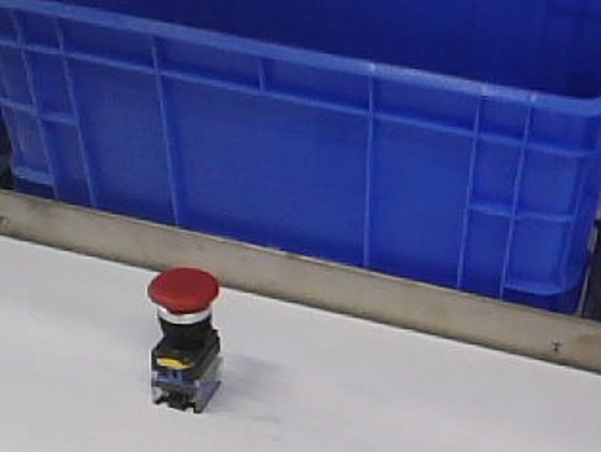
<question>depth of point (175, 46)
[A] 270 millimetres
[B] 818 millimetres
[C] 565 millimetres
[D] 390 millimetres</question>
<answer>C</answer>
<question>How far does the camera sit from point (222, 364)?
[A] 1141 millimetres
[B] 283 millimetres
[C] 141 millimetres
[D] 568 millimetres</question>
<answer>D</answer>
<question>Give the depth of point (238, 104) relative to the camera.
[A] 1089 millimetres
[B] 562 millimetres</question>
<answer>B</answer>
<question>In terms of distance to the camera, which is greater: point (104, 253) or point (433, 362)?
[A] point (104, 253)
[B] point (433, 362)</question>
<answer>A</answer>
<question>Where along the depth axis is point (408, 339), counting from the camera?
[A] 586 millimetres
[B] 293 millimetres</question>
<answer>A</answer>
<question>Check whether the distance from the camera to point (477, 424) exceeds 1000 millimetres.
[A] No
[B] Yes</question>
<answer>A</answer>
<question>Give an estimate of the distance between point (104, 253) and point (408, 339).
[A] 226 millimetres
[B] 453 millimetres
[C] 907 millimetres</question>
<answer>A</answer>
